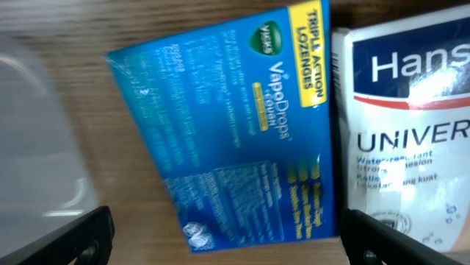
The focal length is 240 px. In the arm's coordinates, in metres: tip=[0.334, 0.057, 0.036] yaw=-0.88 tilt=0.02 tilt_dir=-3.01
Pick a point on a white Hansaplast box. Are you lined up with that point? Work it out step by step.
White Hansaplast box: at (407, 117)
Going straight down, the gripper lands at: (233, 191)
Error right in the image ~ 0.061 m
Error up in the image ~ 0.041 m
Image right, in the arm's axes = (cos(yaw), sin(yaw)) = (cos(-0.88), sin(-0.88)) = (0.637, -0.771)
Image up, in the arm's axes = (-sin(yaw), cos(yaw)) = (0.771, 0.637)
Move = error right * image right + error up * image up = 0.061 * (0.637, -0.771) + 0.041 * (0.771, 0.637) = (0.070, -0.021) m
Goal = tip + move = (0.334, 0.057) + (0.070, -0.021) = (0.404, 0.036) m
Length of the move = sqrt(0.070**2 + (-0.021)**2) = 0.073 m
Lined up (within 0.02 m)? 0.073 >= 0.02, so no
